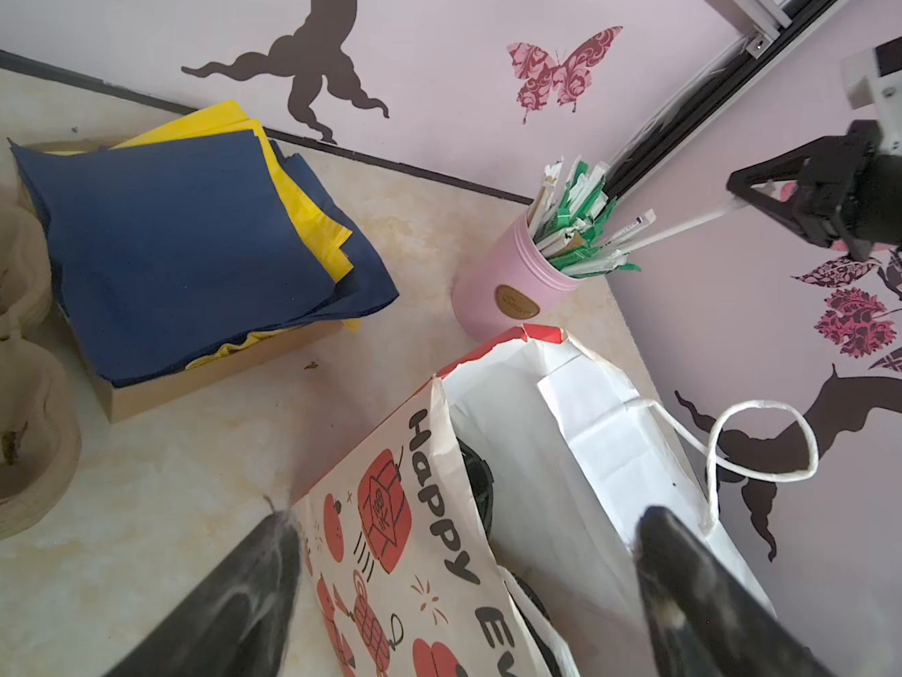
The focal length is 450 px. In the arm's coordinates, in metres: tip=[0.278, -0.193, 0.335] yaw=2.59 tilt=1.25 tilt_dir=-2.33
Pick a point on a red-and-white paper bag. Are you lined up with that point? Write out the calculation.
Red-and-white paper bag: at (418, 527)
Going straight down, the gripper lands at: (205, 660)
Offset right in the picture ~ 0.043 m
Offset up in the picture ~ 0.032 m
Picture right, in the arm's axes = (cos(yaw), sin(yaw)) = (cos(2.59), sin(2.59)) = (-0.852, 0.524)
Picture up, in the arm's axes = (-sin(yaw), cos(yaw)) = (-0.524, -0.852)
Move = offset right * picture right + offset up * picture up = 0.043 * (-0.852, 0.524) + 0.032 * (-0.524, -0.852) = (-0.053, -0.005) m
Goal = tip + move = (0.278, -0.193) + (-0.053, -0.005) = (0.225, -0.198) m
Distance to move = sqrt((-0.053)**2 + (-0.005)**2) = 0.053 m
Lined up (within 0.02 m)? 0.053 >= 0.02, so no
